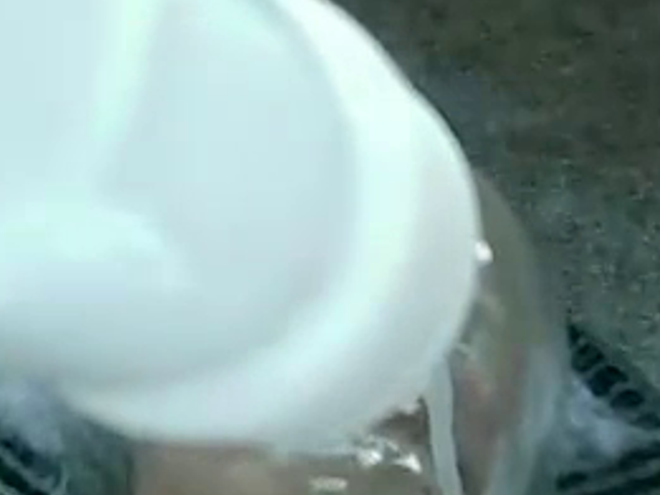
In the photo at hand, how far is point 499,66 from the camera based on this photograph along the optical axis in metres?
0.341

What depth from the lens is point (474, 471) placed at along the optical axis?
0.323ft

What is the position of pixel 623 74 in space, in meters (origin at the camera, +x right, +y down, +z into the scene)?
(0.084, -0.050, 0.338)

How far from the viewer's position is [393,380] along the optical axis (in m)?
0.082

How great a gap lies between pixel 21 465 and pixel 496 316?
0.045 meters

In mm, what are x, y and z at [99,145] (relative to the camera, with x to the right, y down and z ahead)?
(-12, -5, 56)

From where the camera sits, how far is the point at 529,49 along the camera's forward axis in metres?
0.345

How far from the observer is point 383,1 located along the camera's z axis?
362mm

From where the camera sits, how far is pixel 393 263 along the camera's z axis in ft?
0.255

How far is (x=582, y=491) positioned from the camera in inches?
3.93

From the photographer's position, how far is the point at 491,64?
34.2 cm

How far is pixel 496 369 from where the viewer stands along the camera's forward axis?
0.326 ft

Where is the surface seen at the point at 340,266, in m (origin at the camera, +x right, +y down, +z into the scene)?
(0.001, 0.001, 0.076)
